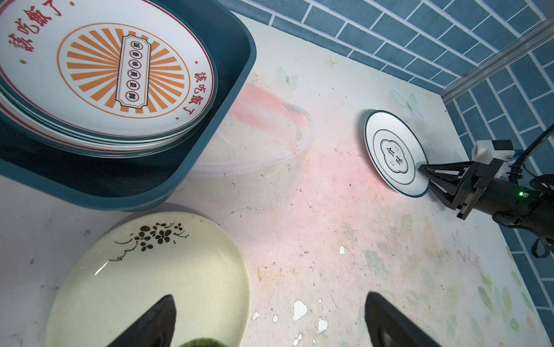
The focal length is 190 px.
- the cream plate at (150, 270) left/right of gripper: Left.
- end effector to the cream plate at (150, 270) axial: 3 inches.
